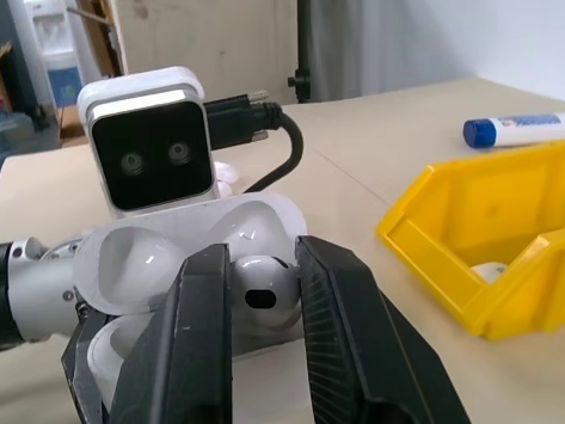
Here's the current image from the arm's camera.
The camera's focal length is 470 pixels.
Query: distance from the earbuds located at column 263, row 287 to the spot at pixel column 161, row 170?
A: 8 centimeters
B: 4 centimeters
Result: A: 8 centimeters
Query: Tell me which of the earbuds located at column 263, row 287 and the spot at pixel column 480, row 238 sits nearer to the lens.
A: the earbuds located at column 263, row 287
B: the spot at pixel column 480, row 238
Result: A: the earbuds located at column 263, row 287
Query: Could you check which is nearer to the camera, the spot at pixel column 460, row 352 or the spot at pixel column 161, row 170?
A: the spot at pixel column 460, row 352
B: the spot at pixel column 161, row 170
Result: B: the spot at pixel column 161, row 170
